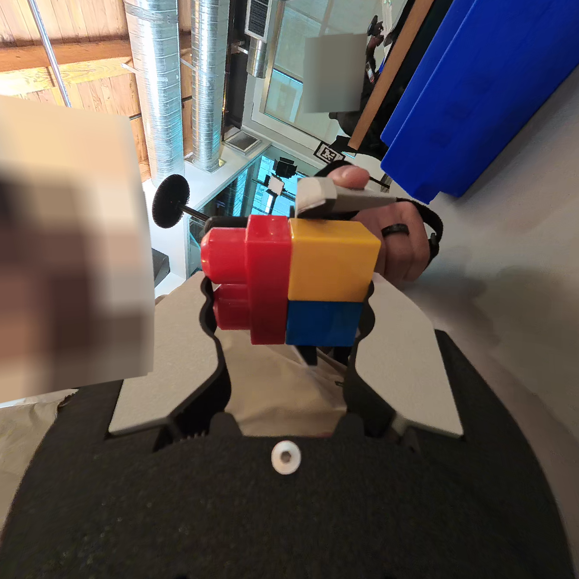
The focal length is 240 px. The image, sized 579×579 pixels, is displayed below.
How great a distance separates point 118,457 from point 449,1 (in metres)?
0.798

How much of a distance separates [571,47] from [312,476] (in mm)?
353

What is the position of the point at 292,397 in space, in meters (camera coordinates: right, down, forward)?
(0.004, 0.160, 0.361)

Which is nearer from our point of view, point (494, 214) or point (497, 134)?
point (494, 214)

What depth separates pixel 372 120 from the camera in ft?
2.023

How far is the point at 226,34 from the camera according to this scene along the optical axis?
2.739 m

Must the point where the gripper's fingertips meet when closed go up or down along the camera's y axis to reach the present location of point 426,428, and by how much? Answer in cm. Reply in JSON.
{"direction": "down", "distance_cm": 4.3}

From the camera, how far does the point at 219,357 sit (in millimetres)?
75

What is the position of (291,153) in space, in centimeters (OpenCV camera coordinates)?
(3.3, -275.2, 489.9)

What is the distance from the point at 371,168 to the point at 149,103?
142.12 inches

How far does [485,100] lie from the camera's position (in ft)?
0.732

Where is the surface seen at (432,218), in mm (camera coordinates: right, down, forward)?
(117, -58, 199)

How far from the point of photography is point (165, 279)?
392.4 cm

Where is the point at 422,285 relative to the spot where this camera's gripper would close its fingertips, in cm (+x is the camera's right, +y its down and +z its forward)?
(15.0, 0.5, 12.9)

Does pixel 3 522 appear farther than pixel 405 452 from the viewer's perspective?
Yes

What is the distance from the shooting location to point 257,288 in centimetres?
11.3

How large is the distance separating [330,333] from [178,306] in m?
0.075

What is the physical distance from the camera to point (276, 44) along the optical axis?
13.343 ft

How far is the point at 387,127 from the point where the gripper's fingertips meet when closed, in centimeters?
41.4

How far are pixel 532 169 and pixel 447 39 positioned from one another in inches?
11.22

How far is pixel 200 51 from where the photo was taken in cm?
266.3

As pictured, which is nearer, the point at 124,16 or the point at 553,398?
the point at 553,398

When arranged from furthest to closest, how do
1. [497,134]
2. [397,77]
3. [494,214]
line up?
[397,77] > [497,134] > [494,214]

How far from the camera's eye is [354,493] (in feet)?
0.145

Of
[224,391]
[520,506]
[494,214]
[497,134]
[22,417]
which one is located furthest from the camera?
[22,417]

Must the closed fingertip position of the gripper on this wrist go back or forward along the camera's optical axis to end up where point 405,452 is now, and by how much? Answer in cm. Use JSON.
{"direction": "back", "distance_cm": 9.3}

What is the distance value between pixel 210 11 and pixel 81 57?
133.9 cm
